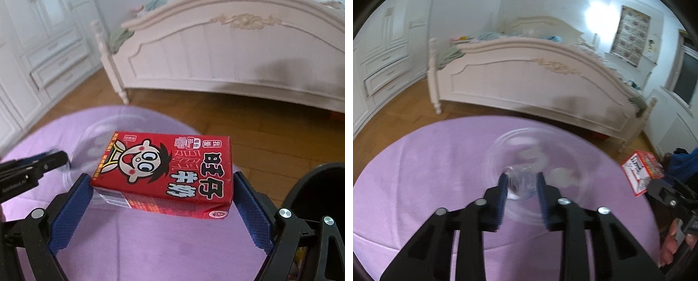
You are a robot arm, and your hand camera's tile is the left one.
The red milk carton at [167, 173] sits 4.3 inches from the camera.
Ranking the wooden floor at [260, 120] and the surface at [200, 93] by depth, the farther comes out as the surface at [200, 93].
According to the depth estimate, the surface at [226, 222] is 5.8 inches from the camera.
